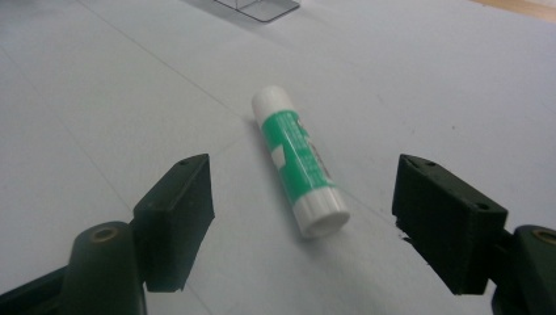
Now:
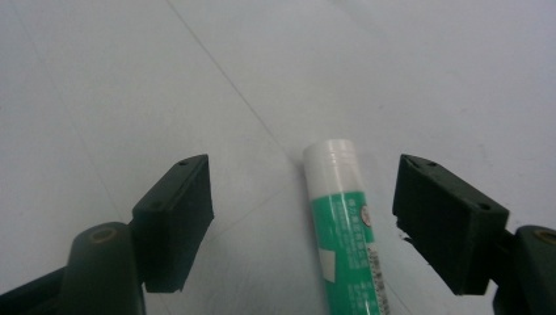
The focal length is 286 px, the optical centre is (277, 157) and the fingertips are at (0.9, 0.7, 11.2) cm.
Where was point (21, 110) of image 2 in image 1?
[13, 121]
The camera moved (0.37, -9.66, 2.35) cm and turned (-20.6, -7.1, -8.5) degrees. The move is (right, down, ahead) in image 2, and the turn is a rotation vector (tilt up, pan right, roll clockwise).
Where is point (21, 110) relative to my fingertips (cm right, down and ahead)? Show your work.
Same point in image 1: (13, 121)
Lens distortion: small
With the camera's turn undone = (13, 121) rotated by (20.6, 7.1, 8.5) degrees = (58, -23)
Parallax in y = -23 − 110 = -133 px
Pixels from centre = -23 − 157 = -180 px
Depth = (focal length × move down − pixels from centre × move ahead) / parallax = (286 × (-9.66) − (-180) × 2.35) / (-133) = (-2762.76 − (-423)) / (-133) = -2339.76 / (-133) = 17.6 cm
Right of the camera = (x − centre x) × depth / focal length = (21 − 277) × 17.6 / 286 = -15.8 cm
Down from the camera = (y − centre y) × depth / focal length = (110 − 157) × 17.6 / 286 = -2.9 cm
From the fingertips = (right, down, depth) − fingertips = (-15.8, -2.9, 17.6) − (0.9, 0.7, 11.2) = (-16.7, -3.6, 6.4) cm
Is that point where the fingertips would close? no
